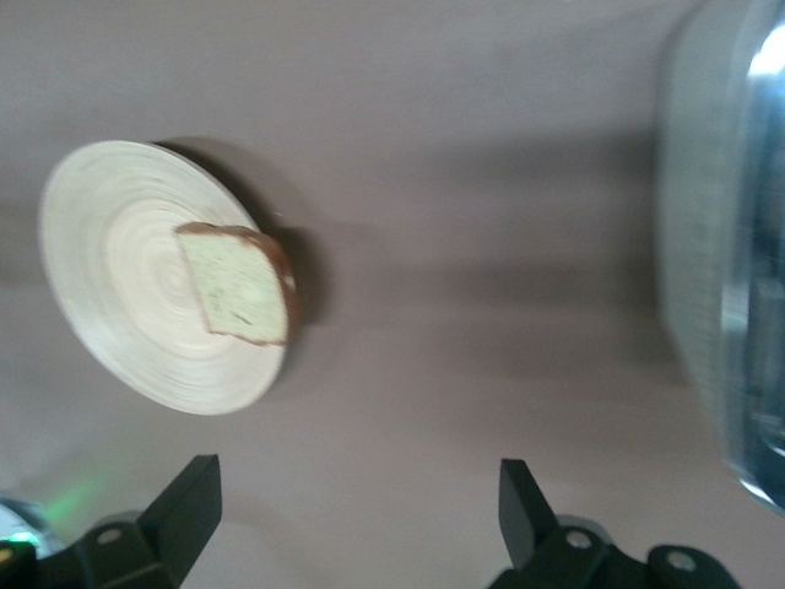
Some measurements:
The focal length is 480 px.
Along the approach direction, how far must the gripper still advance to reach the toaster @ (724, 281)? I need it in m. Approx. 0.037 m.
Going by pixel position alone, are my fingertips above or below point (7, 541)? The fingertips appear above point (7, 541) in the image.
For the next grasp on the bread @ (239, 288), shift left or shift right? Pretty sure it's left.
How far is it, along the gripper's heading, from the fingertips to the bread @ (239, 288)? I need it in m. It's 0.280 m.
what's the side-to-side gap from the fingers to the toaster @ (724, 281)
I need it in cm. Looks like 14.7 cm right.
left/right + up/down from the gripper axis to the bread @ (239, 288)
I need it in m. It's 0.130 m left and 0.035 m up.
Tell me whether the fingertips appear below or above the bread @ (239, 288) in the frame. In the frame, the fingertips are below the bread @ (239, 288).
